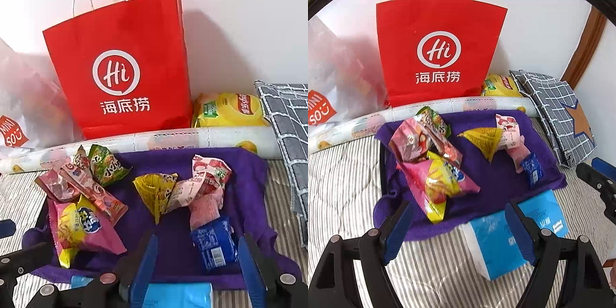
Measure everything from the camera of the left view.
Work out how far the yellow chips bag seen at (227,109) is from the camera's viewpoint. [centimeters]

38.2 cm

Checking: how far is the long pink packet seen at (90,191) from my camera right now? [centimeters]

27.5 cm

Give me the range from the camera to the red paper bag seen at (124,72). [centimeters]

32.3 cm

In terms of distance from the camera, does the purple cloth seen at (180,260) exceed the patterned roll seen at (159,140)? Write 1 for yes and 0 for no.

0

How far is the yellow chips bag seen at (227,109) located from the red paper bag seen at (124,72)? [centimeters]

20.2 cm

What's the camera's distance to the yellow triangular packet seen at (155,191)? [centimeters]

26.7 cm

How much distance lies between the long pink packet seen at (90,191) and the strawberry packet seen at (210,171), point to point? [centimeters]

17.0 cm

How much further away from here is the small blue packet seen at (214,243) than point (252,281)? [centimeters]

14.5 cm

